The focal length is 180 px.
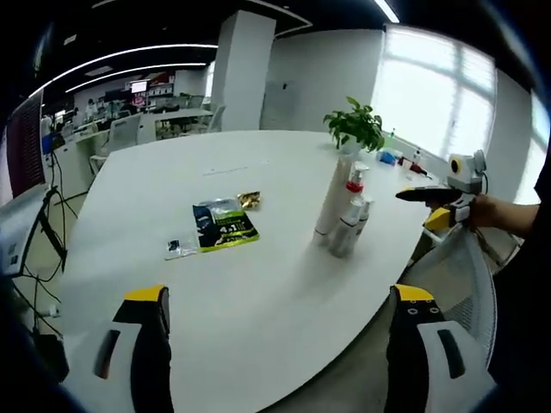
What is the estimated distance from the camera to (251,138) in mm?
1015

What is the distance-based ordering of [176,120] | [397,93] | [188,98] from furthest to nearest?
[188,98]
[176,120]
[397,93]

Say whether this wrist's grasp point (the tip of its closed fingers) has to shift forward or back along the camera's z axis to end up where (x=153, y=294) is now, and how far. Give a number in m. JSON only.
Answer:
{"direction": "back", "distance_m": 0.044}

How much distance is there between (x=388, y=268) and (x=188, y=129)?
3.644 m

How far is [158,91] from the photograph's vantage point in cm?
374.9

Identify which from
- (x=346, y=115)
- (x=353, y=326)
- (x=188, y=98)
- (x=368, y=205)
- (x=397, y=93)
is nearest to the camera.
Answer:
(x=353, y=326)

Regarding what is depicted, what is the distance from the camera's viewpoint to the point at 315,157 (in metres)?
0.857

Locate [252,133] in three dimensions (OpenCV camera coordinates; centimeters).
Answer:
(-17.5, -47.5, 112.5)

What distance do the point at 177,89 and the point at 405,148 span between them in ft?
19.455

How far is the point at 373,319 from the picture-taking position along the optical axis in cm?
24.3

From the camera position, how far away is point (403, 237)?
42.0 centimetres

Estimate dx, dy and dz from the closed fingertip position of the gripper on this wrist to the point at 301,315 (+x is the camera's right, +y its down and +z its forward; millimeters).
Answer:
(36, 110, 107)

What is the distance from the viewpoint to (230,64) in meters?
2.141

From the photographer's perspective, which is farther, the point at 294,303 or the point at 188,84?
the point at 188,84

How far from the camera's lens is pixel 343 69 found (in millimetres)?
2147

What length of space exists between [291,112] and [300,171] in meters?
3.019

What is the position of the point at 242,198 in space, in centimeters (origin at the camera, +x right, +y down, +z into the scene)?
(-9.4, -2.0, 46.0)

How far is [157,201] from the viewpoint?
0.399 m

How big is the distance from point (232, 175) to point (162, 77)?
578.7 cm

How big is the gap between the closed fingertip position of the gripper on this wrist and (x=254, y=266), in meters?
0.186

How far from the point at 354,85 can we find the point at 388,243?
2.725m

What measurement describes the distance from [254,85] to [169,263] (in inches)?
125.45

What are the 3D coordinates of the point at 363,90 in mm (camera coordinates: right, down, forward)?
(1236, -1685, 2058)

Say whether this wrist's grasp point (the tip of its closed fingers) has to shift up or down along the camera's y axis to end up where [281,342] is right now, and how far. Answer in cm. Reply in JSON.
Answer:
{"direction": "down", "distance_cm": 13.2}

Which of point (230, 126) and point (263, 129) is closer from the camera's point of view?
point (230, 126)

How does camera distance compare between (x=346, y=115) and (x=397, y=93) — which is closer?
(x=346, y=115)

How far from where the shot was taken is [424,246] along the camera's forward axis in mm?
794
